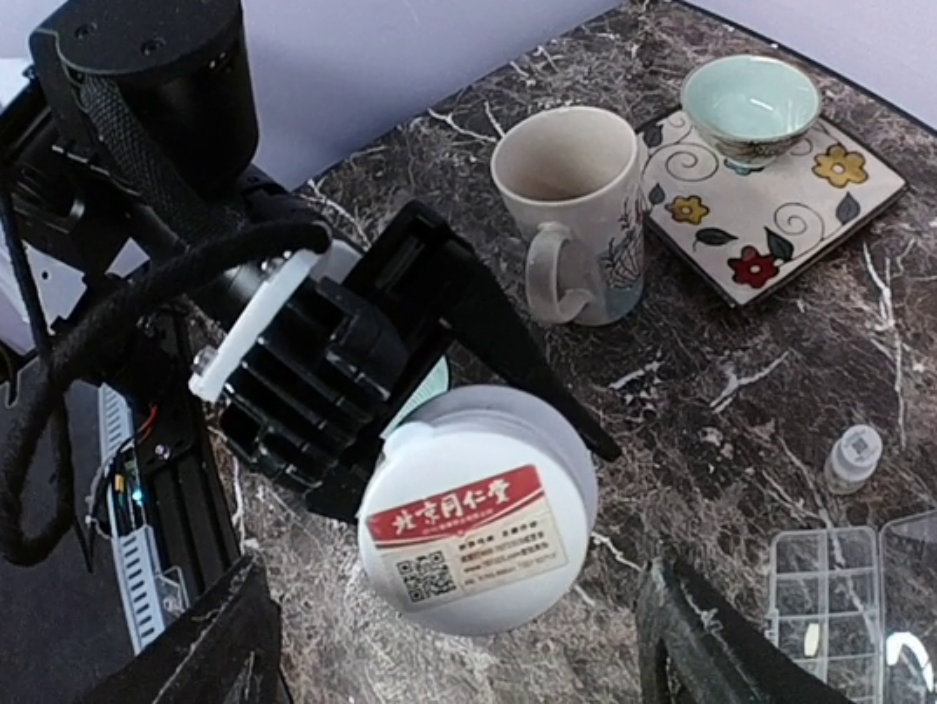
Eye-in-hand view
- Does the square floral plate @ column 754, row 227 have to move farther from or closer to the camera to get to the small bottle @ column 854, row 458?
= closer
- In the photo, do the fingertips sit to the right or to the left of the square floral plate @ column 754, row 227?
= left
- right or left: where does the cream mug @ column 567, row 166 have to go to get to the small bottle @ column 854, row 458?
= right
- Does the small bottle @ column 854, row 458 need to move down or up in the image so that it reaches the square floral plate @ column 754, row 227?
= up
